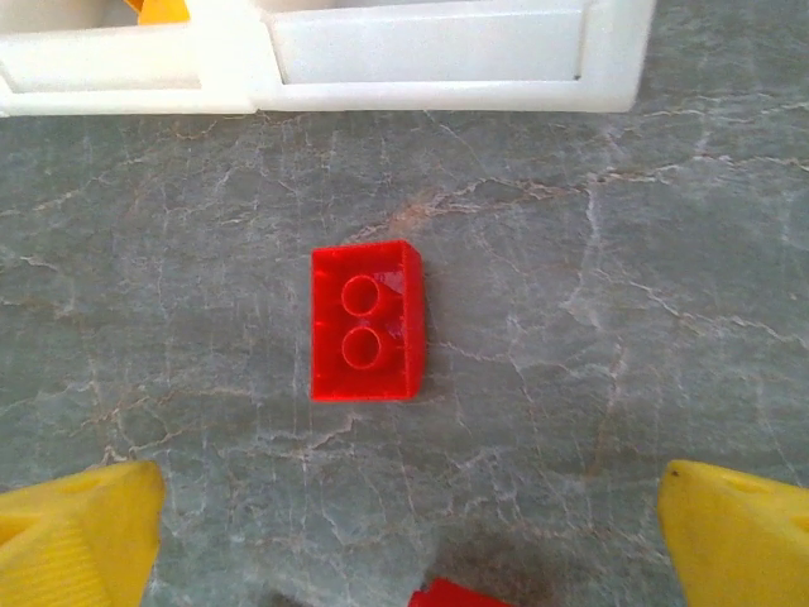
Q1. width of the red two-stud brick? Round it.
A1. 4 cm

Q2. Give me the depth of the red two-stud brick. Round it.
A2. 16 cm

